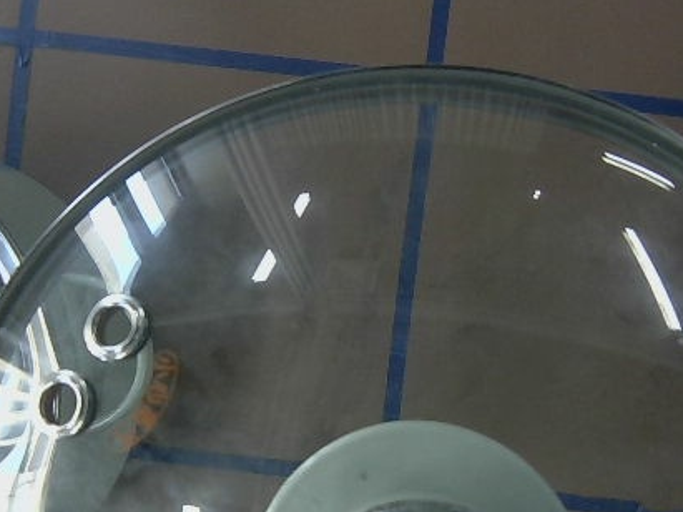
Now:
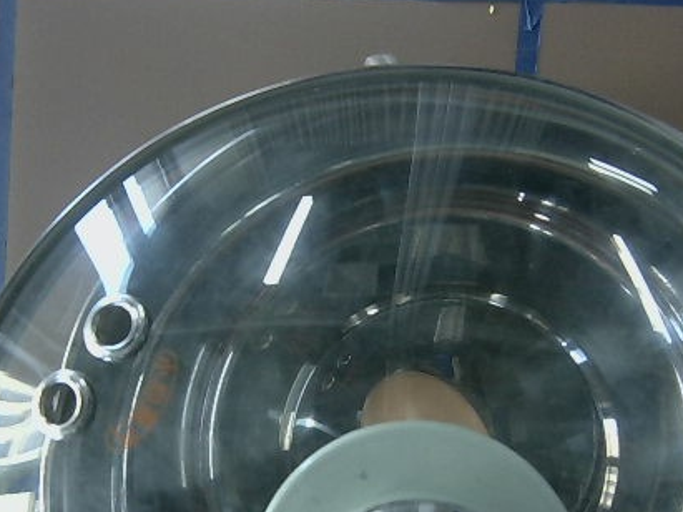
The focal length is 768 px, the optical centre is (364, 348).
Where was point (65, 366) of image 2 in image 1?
moved
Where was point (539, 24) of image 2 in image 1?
[28, 63]
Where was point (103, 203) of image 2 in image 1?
moved
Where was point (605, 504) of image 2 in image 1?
out of view
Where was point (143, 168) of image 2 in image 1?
moved
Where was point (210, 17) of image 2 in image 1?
out of view
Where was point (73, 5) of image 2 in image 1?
out of view
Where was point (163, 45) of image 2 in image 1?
out of view
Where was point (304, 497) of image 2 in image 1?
moved
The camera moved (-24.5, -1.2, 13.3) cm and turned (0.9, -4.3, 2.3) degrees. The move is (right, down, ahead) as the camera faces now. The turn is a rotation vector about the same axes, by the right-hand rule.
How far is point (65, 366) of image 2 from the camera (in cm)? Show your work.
In image 1: it moved, so can't triangulate
Estimated depth ≈ 21.5 cm
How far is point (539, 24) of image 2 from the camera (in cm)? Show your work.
In image 1: (28, 63)
Lens distortion: small
With the camera's turn undone = (28, 63) rotated by (-0.9, 4.3, -2.3) degrees = (86, 97)
Disparity in x = 86 - 539 = -453 px
Pixels from centre = 86 - 364 = -278 px
Depth = (focal length · move right - pixels from centre · move ahead) / disparity = (768 · (-24.5) - (-278) · 13.3) / (-453) = (-18816 - (-3697.4)) / (-453) = -15118.6 / (-453) = 33.4 cm
